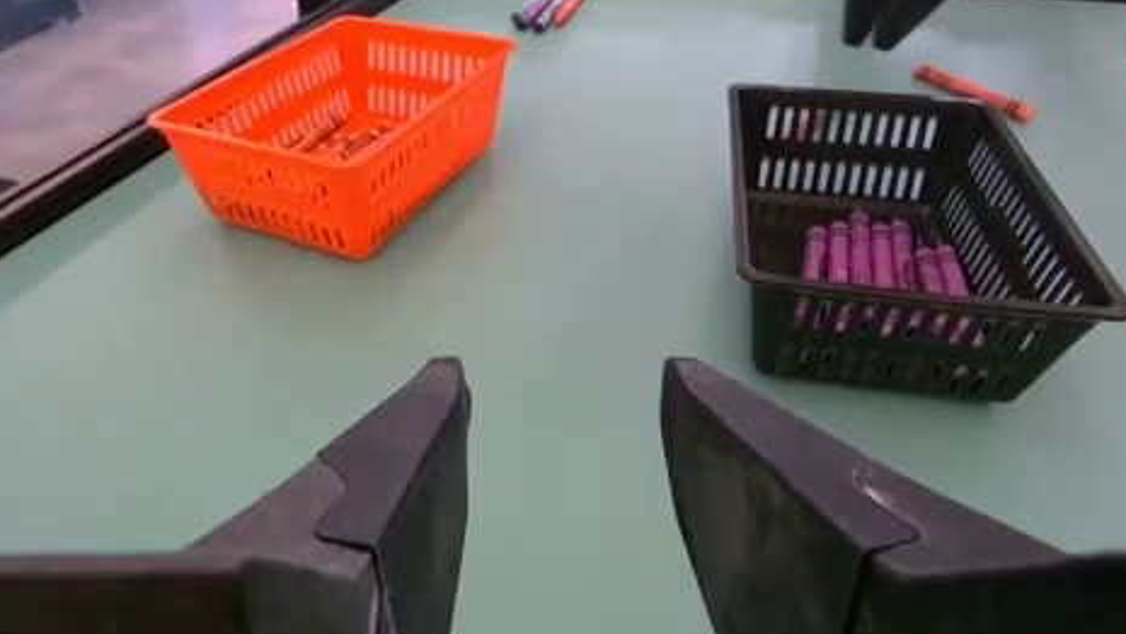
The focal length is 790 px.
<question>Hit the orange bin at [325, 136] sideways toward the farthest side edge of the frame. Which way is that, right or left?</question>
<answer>right</answer>
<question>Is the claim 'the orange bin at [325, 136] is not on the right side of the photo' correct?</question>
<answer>yes</answer>
